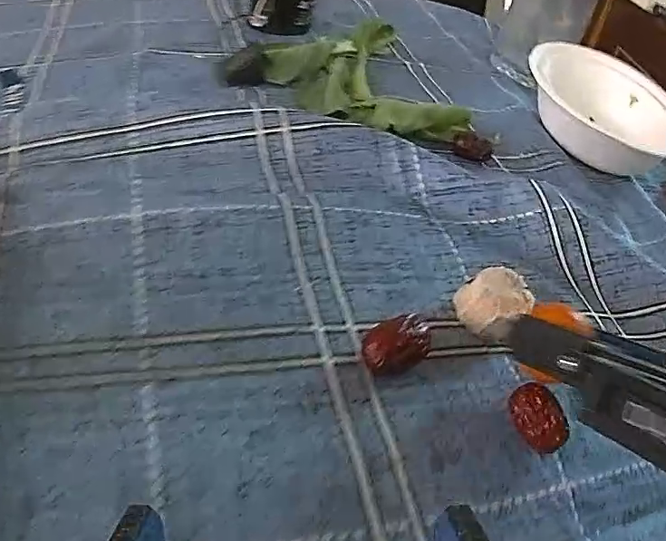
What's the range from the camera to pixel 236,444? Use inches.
I'd estimate 7.2 inches.
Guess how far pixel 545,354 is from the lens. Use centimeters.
About 18.4 centimeters.
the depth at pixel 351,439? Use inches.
I'd estimate 7.6 inches.
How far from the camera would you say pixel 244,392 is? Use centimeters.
About 19.8 centimeters from the camera.
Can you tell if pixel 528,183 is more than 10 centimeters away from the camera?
yes
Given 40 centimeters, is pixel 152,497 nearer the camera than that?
yes
